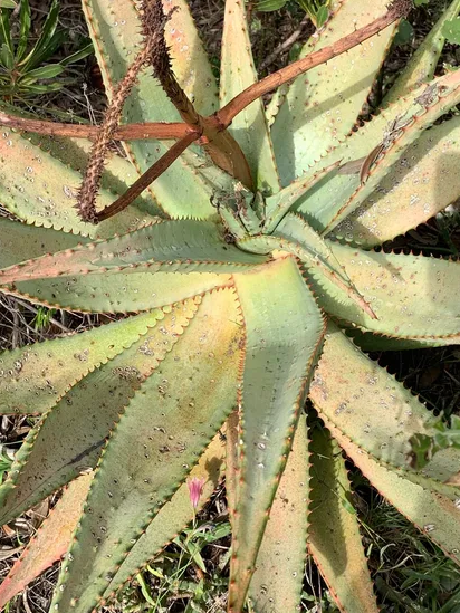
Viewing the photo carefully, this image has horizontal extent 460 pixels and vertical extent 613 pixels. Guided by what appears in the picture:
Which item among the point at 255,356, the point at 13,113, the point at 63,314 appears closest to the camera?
the point at 255,356

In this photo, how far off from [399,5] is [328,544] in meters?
1.15

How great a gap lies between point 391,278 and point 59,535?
881 millimetres

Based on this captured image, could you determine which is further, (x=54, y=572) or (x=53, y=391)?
(x=54, y=572)

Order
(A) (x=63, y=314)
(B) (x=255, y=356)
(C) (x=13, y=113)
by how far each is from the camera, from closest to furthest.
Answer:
(B) (x=255, y=356)
(C) (x=13, y=113)
(A) (x=63, y=314)

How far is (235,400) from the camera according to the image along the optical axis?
1702mm

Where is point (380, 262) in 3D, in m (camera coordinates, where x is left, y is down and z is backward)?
(-0.31, -0.09, -1.74)

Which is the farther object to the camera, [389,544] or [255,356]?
[389,544]

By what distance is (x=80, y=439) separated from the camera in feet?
5.90

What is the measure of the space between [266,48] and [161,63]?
1.49 m

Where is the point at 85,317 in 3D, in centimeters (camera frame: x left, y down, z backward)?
(42, 3, -252)

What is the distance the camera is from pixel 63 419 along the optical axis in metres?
1.76

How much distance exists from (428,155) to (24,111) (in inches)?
44.1

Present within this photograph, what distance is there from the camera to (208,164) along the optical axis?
1825mm

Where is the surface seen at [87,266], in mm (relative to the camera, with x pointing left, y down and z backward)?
(220, -64, -1319)

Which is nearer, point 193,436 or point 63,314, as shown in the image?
point 193,436

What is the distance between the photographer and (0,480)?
238cm

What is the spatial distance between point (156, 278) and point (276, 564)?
0.62m

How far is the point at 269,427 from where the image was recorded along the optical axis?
4.99 feet

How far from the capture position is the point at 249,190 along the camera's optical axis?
72.7 inches

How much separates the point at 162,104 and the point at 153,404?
0.66m

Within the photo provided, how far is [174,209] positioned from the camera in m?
1.86

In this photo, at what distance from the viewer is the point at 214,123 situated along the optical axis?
153 centimetres
